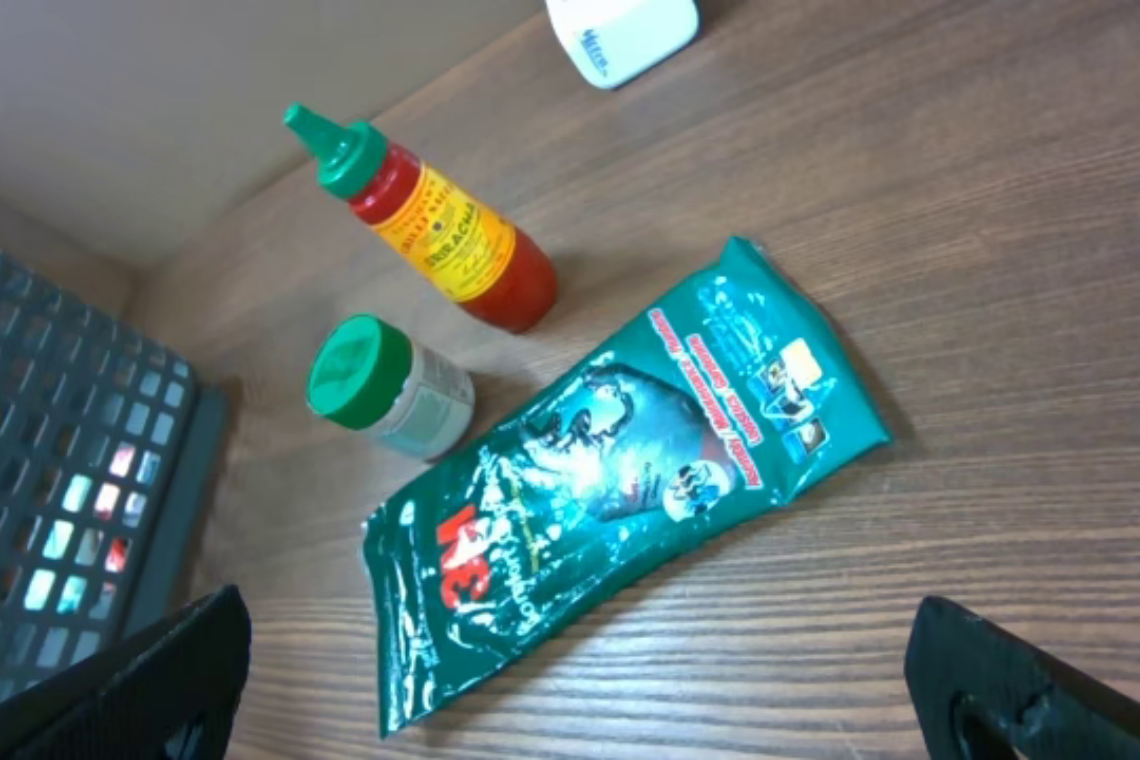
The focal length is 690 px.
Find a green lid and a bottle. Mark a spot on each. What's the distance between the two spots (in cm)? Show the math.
Green lid: pixel (362, 366), depth ≈ 38.1 cm
Bottle: pixel (488, 267), depth ≈ 39.3 cm
Difference across the image ≈ 8.9 cm
Depth difference = 39.3 − 38.1 = 1.2 cm
Straight-line distance = √(difference across the image² + depth difference²) = √(8.9² + 1.2²) = 9.0 cm
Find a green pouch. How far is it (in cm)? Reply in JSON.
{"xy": [704, 419], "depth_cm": 32.1}
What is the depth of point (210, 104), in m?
0.73
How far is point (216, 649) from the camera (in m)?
0.09
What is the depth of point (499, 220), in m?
0.41
